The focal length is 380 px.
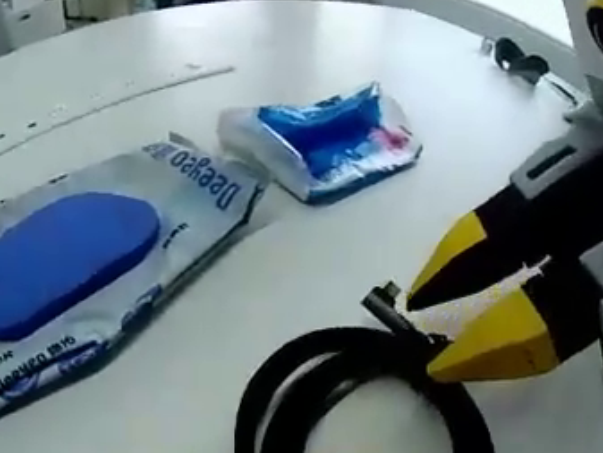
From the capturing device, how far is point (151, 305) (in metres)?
0.152

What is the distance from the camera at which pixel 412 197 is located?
257 mm

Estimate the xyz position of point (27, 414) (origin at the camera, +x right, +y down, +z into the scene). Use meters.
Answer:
(-0.110, 0.071, 0.109)

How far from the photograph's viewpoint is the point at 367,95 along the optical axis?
29.1 centimetres

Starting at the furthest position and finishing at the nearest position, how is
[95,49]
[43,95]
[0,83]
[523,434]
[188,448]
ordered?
[95,49] → [0,83] → [43,95] → [523,434] → [188,448]

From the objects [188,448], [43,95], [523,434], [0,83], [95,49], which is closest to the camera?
[188,448]

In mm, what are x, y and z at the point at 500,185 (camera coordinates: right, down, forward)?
(176, -44, 304)

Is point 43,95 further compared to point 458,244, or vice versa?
point 43,95

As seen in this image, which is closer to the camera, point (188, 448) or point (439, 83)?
point (188, 448)

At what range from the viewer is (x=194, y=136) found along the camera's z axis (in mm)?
283

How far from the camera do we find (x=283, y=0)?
105.4cm

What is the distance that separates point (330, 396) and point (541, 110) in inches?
28.26

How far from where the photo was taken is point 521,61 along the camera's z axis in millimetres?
782

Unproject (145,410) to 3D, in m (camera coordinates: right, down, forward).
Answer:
(-0.059, 0.069, 0.123)

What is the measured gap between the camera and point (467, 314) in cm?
18.4

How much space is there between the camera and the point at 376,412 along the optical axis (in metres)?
0.137

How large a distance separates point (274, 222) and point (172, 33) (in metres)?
0.545

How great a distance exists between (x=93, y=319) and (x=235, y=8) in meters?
0.937

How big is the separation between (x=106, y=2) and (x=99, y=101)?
374.7 centimetres

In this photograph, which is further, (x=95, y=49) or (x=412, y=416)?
(x=95, y=49)

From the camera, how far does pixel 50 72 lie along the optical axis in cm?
43.2

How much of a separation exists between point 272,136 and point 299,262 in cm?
8.1

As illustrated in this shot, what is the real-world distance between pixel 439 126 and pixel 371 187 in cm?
17.4
